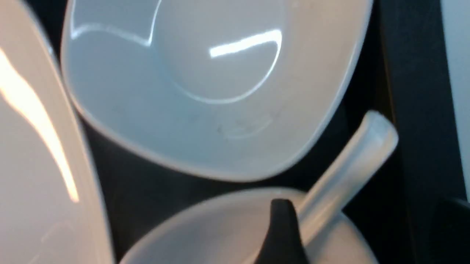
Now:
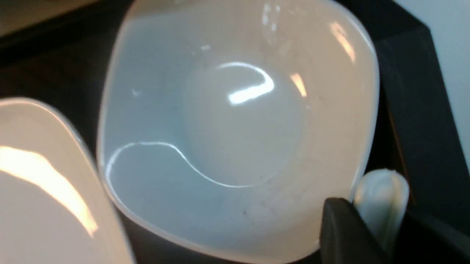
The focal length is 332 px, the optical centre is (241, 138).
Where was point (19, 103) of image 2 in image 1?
out of view
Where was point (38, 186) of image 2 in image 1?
out of view
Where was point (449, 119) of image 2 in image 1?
[435, 42]
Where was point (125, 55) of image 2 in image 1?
out of view
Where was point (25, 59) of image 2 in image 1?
out of view
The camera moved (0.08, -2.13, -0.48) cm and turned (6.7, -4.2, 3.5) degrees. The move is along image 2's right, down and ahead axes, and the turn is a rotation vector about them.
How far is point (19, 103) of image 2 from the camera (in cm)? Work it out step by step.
Same point in image 1: out of view, so can't triangulate
Estimated depth ≈ 17.3 cm
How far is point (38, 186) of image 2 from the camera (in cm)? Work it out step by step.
Same point in image 1: out of view, so can't triangulate
Estimated depth ≈ 18.5 cm
